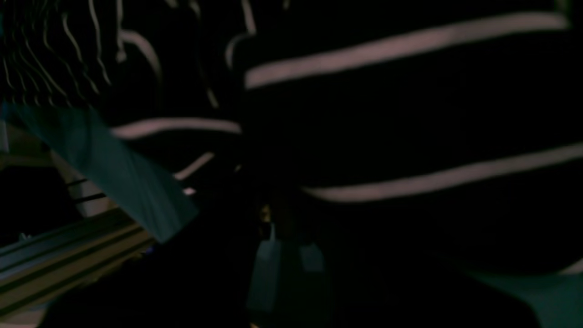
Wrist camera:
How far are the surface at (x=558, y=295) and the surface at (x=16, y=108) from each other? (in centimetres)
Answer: Just about 66.6 cm.
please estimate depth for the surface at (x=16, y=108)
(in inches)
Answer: Roughly 16.1 in from the viewpoint.
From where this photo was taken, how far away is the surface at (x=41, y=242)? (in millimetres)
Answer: Estimated at 318 mm.
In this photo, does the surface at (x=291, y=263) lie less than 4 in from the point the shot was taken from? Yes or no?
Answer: no
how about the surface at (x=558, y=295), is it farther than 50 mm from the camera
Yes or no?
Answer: yes
